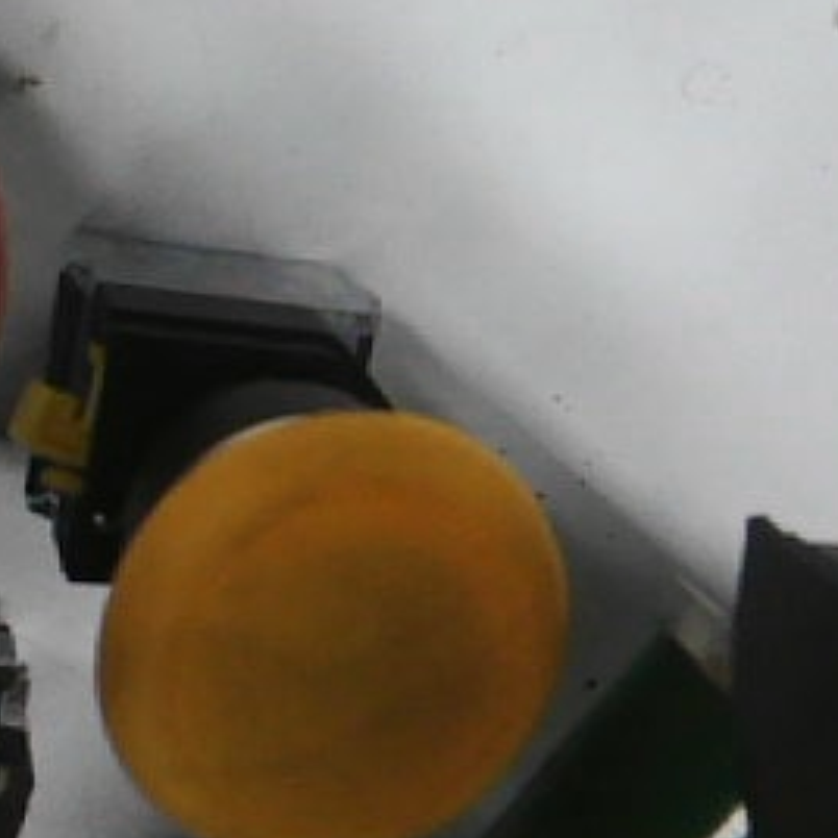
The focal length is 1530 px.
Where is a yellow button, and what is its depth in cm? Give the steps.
Position in the image: (336, 623)
Opposite edges: (161, 808), (505, 463)
Apparent size = sqrt((505 - 161)**2 + (808 - 463)**2) = 487 px
True size ~ 3.8 cm
Distance = focal length * true size / apparent size = 1530 * 3.8 / 487 = 11.9 cm
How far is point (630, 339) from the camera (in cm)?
20.3
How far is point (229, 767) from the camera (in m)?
0.119
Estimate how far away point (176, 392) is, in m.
0.154
